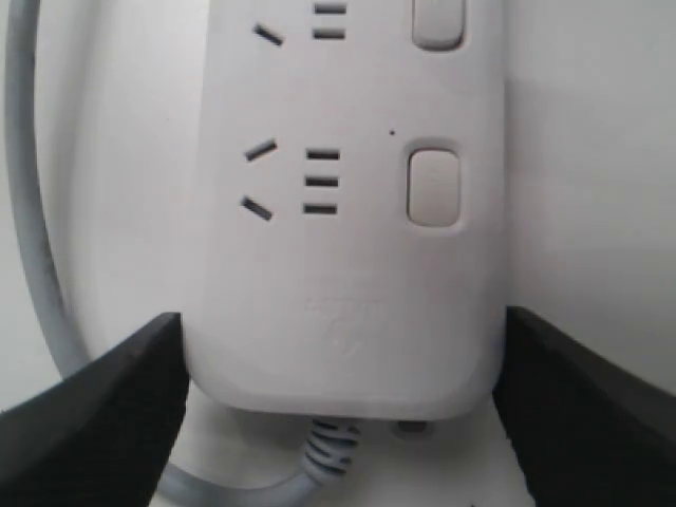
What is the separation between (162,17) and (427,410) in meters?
0.129

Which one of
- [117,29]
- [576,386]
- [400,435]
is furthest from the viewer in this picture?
[117,29]

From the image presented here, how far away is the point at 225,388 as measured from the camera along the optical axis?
108mm

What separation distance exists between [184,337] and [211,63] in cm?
6.3

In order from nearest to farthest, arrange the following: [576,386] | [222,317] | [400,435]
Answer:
[576,386], [222,317], [400,435]

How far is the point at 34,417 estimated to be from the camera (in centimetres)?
7.4

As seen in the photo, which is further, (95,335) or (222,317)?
(95,335)

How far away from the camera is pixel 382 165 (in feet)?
0.375

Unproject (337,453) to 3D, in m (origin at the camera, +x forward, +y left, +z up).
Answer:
(0.116, 0.000, -0.050)

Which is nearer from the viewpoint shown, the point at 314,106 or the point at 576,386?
the point at 576,386

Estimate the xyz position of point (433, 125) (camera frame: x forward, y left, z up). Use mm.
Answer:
(115, -22, 23)

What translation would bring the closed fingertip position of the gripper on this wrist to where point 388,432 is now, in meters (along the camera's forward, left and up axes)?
(0.013, -0.011, -0.019)

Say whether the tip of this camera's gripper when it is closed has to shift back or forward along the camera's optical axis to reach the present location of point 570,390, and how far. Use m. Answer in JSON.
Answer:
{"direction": "back", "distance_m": 0.039}

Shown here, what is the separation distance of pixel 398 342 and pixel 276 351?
2.5 cm

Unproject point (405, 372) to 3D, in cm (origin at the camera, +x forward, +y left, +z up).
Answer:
(10.6, -1.4, -2.9)

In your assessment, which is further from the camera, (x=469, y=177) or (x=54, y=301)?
(x=54, y=301)

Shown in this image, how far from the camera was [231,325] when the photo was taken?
0.357 ft

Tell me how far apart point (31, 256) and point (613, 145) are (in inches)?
6.12

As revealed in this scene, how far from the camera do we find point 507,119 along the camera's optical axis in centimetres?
14.5

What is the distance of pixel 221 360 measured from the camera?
10.8 centimetres

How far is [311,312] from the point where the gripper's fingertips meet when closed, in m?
0.020

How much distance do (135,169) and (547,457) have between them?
4.77 inches

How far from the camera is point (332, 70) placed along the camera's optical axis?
11.8cm

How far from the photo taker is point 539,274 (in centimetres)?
13.8

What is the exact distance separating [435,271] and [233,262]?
4.3 cm

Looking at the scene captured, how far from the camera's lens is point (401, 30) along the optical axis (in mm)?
119

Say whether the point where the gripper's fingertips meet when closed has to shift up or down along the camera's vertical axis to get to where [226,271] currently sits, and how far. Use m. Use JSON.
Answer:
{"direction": "up", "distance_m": 0.023}
